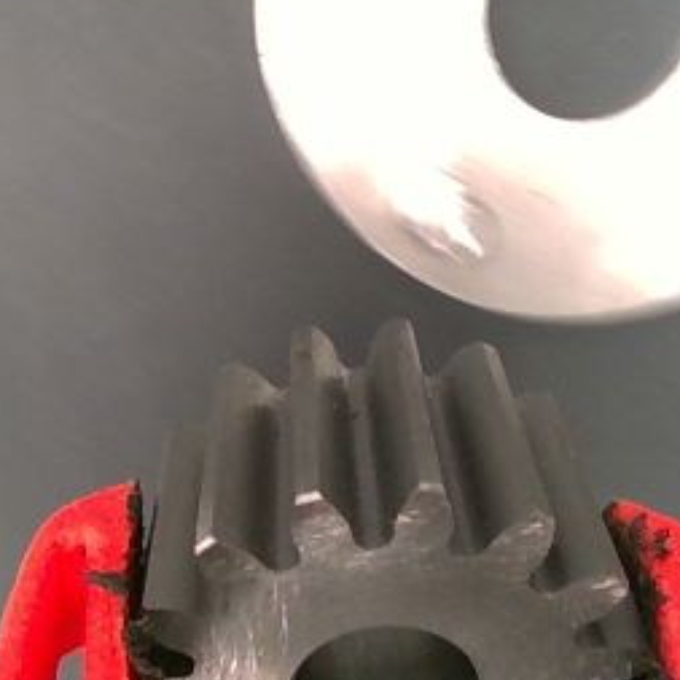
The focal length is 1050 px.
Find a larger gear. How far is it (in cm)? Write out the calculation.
Pixel: (388, 576)
Edge pixels: (149, 611), (623, 570)
Apparent size = √((623 - 149)² + (611 - 570)²) = 476 px
Real size ≈ 3.5 cm
Depth = focal length × real size / apparent size = 1050 × 3.5 / 476 = 7.7 cm
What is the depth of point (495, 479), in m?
0.078
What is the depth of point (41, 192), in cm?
23.2
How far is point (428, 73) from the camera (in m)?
0.222
